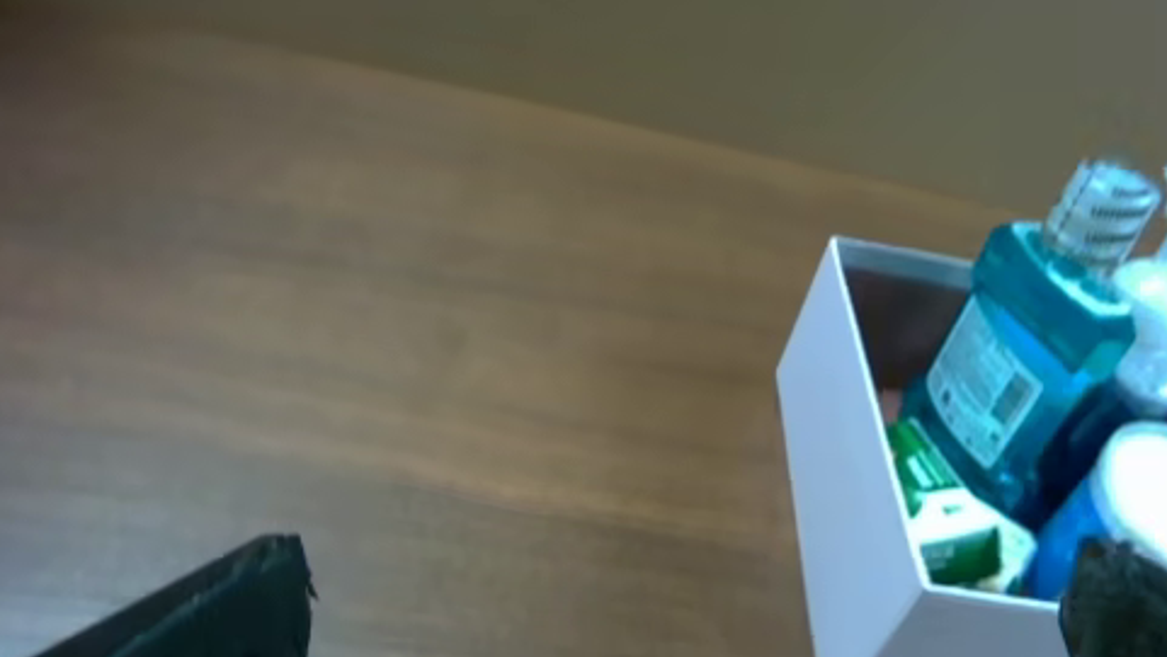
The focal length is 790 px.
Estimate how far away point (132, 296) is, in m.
0.37
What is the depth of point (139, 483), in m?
0.30
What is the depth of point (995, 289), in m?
0.33
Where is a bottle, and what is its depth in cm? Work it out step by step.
Pixel: (1042, 333)
Edges: (972, 283), (1113, 369)
Size in pixels = √((1113 − 972)² + (369 − 283)²) = 165 px
Actual size ≈ 6.7 cm
Distance from the camera = focal length × actual size / size in pixels = 790 × 6.7 / 165 = 32.1 cm
